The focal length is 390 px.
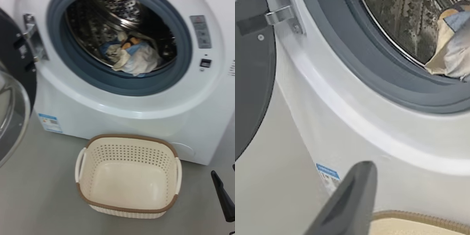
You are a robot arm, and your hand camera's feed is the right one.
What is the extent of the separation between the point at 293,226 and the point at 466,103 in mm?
551

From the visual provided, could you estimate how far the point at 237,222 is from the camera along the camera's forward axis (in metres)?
0.927

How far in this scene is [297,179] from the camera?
3.319ft

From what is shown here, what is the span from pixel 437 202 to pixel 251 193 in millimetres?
607

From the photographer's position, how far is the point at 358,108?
0.592 meters

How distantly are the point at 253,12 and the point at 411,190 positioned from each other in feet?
1.076

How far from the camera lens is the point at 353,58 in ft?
1.790

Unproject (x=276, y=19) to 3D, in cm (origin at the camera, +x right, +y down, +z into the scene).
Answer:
(-10.1, -13.4, 57.3)

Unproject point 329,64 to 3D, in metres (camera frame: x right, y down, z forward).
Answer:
(-0.031, -0.077, 0.588)

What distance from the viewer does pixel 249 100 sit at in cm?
59.1

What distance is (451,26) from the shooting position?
19.38 inches

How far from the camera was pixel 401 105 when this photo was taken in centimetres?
52.2

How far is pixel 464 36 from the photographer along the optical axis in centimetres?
49.0

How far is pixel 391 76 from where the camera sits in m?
0.533

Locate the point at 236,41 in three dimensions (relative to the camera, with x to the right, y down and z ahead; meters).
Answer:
(-0.149, -0.099, 0.560)
